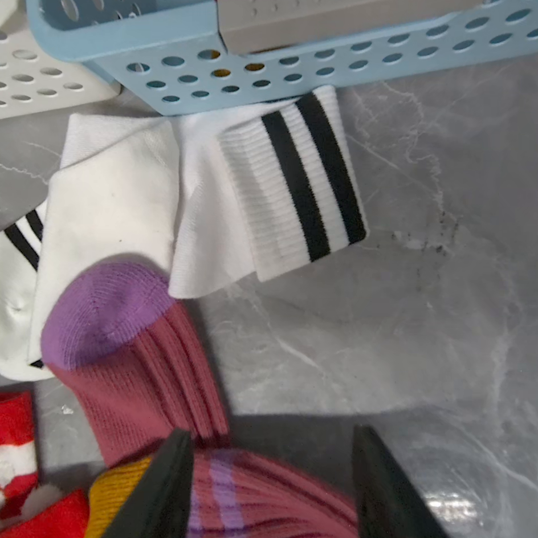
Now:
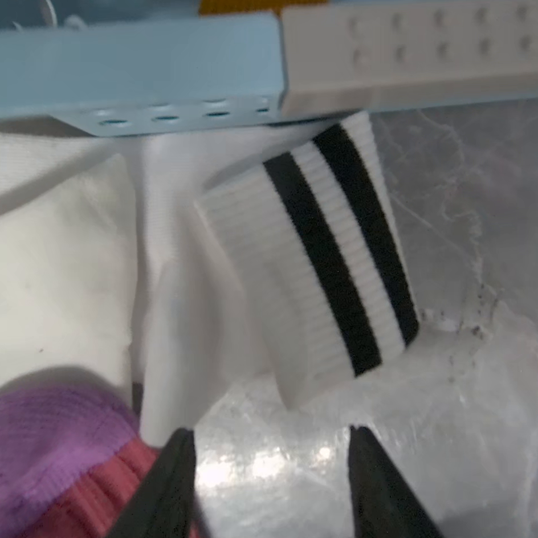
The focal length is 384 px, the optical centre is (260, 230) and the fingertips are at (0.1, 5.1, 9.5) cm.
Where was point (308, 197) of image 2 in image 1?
[286, 135]
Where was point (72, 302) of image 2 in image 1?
[137, 207]
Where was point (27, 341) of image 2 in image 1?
[112, 233]
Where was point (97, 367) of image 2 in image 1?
[153, 255]
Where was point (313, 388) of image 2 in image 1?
[278, 265]
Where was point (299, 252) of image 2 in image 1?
[276, 168]
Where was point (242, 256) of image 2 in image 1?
[239, 171]
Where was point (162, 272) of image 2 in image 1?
[192, 194]
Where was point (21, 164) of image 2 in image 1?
[114, 132]
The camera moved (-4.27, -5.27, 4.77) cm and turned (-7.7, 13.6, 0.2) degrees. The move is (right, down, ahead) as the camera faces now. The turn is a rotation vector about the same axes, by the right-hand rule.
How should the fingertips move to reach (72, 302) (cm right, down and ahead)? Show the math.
Same point in image 1: (137, 207)
Lens distortion: small
With the camera's turn undone = (137, 207) rotated by (7.7, -13.6, -0.2) degrees = (22, 149)
Parallax in y = 149 - 302 = -153 px
Pixels from centre = 149 - 230 = -81 px
Depth = (focal length · move down - pixels from centre · move ahead) / parallax = (384 · (-5.27) - (-81) · 4.77) / (-153) = (-2023.68 - (-386.37)) / (-153) = -1637.31 / (-153) = 10.7 cm
Right of the camera = (x - centre x) · depth / focal length = (72 - 260) · 10.7 / 384 = -5.2 cm
Down from the camera = (y - centre y) · depth / focal length = (302 - 230) · 10.7 / 384 = 2.0 cm
From the fingertips = (right, down, depth) - fingertips = (-5.2, 2.0, 10.7) - (0.1, 5.1, 9.5) = (-5.3, -3.1, 1.2) cm
Between the fingers? no
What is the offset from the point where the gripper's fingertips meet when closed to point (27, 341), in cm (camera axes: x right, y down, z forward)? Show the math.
Same point in image 1: (112, 233)
Lens distortion: small
With the camera's turn undone = (112, 233) rotated by (7.7, -13.6, -0.2) degrees = (-8, 179)
Parallax in y = 179 - 341 = -162 px
Pixels from centre = 179 - 230 = -51 px
Depth = (focal length · move down - pixels from centre · move ahead) / parallax = (384 · (-5.27) - (-51) · 4.77) / (-162) = (-2023.68 - (-243.27)) / (-162) = -1780.41 / (-162) = 11.0 cm
Right of the camera ≈ -6.7 cm
Down from the camera ≈ 3.0 cm
From the fingertips = (right, down, depth) - fingertips = (-6.7, 3.0, 11.0) - (0.1, 5.1, 9.5) = (-6.8, -2.1, 1.5) cm
Between the fingers? no
